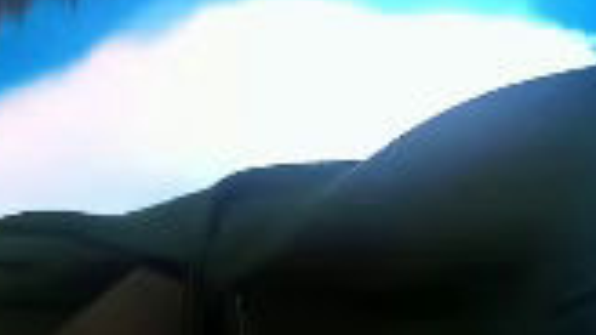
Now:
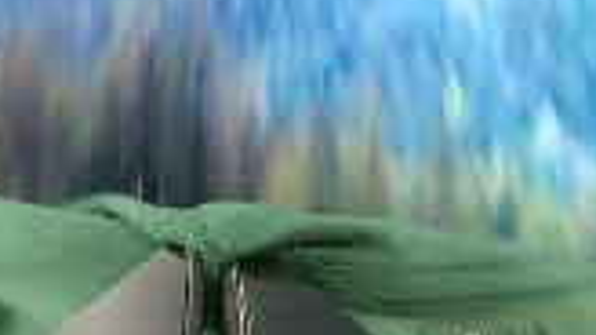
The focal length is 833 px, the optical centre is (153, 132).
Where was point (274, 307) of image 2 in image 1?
on the gripper
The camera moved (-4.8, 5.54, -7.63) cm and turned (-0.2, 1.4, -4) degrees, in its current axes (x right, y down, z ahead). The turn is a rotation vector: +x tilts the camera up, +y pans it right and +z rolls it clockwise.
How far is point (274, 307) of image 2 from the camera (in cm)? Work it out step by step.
Same point in image 1: it moves with the camera, so can't triangulate
Depth: about 12.4 cm
